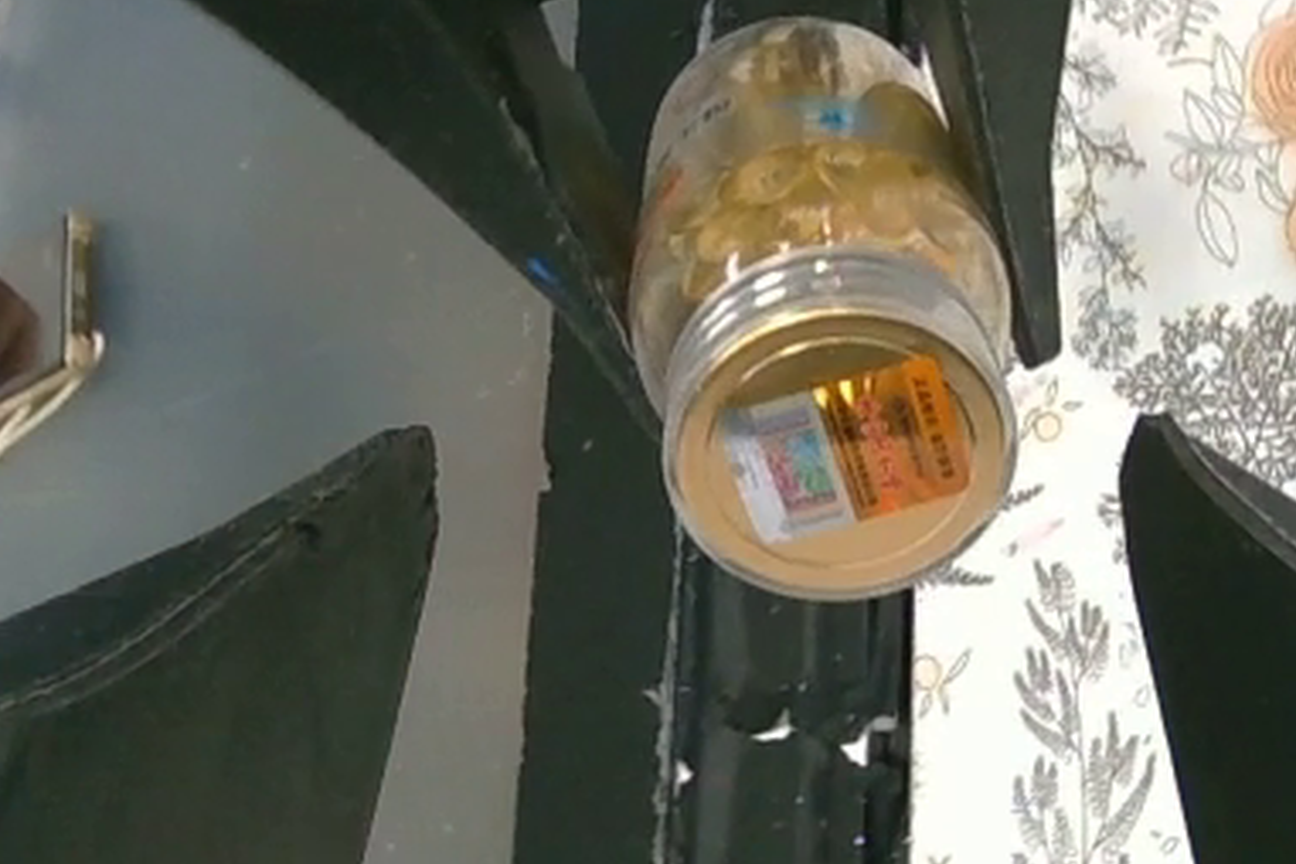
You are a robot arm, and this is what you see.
Prompt: The bottle at (818, 314): how wide (centimetres)? Number only.
Response: 4.7

Prompt: How far into the scene is the bottle at (818, 314), counting from the camera (centimetres)? Number only.
Response: 14.1

